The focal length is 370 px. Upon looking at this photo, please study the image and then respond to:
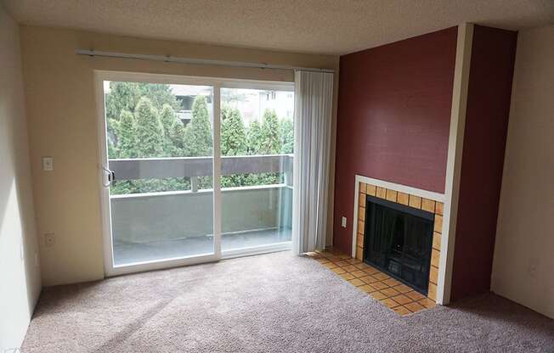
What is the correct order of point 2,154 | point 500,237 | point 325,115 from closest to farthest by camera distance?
point 2,154
point 500,237
point 325,115

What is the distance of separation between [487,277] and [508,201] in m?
0.69

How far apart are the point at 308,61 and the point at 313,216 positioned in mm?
1707

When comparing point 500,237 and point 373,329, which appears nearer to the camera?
point 373,329

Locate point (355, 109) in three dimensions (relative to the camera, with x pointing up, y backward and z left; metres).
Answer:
(0.71, -3.95, -0.84)

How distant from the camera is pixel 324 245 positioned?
14.2 feet

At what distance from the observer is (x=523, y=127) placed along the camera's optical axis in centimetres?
296

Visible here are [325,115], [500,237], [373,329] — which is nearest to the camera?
[373,329]

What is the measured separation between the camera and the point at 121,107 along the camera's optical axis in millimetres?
3369

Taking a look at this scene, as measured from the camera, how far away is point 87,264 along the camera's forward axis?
3.38 m

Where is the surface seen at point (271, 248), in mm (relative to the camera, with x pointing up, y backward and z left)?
(-821, -4246, 63)

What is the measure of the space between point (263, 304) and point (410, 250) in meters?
1.46

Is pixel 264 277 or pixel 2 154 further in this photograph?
pixel 264 277

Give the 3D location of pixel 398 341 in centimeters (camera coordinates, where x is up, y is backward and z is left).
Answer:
(-113, -254, -83)

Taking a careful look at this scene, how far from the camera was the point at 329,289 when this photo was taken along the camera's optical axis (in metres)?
3.31

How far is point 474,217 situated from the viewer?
10.0 feet

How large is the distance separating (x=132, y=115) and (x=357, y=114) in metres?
2.24

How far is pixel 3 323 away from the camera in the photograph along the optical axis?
82.7 inches

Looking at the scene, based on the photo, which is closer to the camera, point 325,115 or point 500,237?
point 500,237

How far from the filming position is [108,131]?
3.37 meters

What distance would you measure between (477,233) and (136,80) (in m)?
3.27

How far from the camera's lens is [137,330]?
2631 mm

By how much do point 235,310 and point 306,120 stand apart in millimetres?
2066
